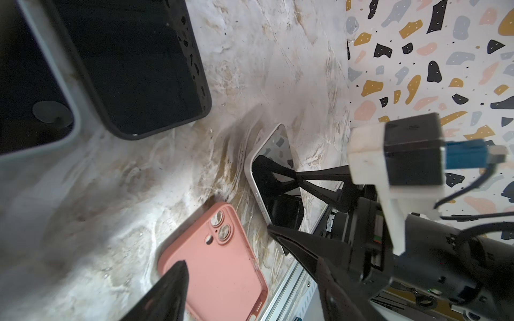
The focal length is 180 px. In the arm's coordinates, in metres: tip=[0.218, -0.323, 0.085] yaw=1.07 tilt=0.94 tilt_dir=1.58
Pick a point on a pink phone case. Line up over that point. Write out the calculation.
Pink phone case: at (227, 289)
Spot straight below the gripper: (183, 237)
Gap right in the picture ≈ 0.051 m
Gap up in the picture ≈ -0.070 m
Picture right, in the arm's axes = (cos(yaw), sin(yaw)) = (cos(1.07), sin(1.07)) = (0.480, 0.877)
Picture up, in the arm's axes = (-sin(yaw), cos(yaw)) = (-0.877, 0.480)
Move = gap right * picture right + gap up * picture up = 0.051 * (0.480, 0.877) + (-0.070) * (-0.877, 0.480) = (0.086, 0.011) m
New position = tip + move = (0.218, -0.323) + (0.086, 0.011) = (0.304, -0.312) m
Length of the move = sqrt(0.086^2 + 0.011^2) = 0.087 m
Already lined up (within 0.02 m)? 0.087 >= 0.02, so no
